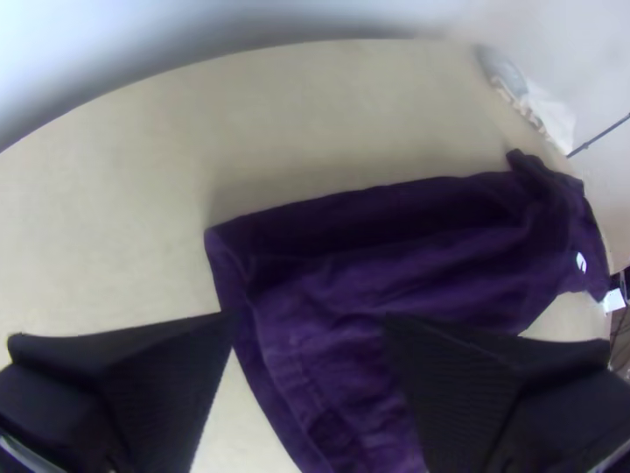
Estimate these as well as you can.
What is the distance between the point at 367,52 and the point at 325,425, measured point to point in metres?
0.391
Looking at this photo, what's the depth of the point at 332,42 in metres?
0.307
Compare the depth of the point at 475,20 and the point at 325,359; which is closer to the camera?
point at 325,359
How much distance separates the camera from the point at 325,425 in metres?
0.151
Report the depth value at the point at 523,314. Report lengths in metres.
0.215
Next: depth of the point at 367,52 minus depth of the point at 92,330. Report lengths in metres.
0.199
